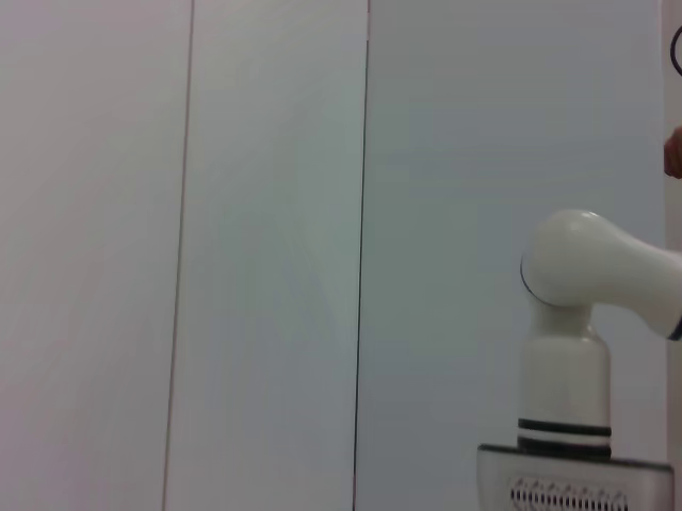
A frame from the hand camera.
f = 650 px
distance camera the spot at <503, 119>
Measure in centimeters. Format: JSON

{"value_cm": 88.4}

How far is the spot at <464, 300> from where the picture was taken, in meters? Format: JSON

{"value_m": 0.871}

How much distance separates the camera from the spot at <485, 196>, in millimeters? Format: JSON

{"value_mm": 879}

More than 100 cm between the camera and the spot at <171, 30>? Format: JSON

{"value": false}

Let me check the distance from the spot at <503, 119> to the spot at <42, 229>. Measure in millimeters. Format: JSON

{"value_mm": 634}

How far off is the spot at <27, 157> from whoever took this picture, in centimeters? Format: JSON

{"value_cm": 44.0}

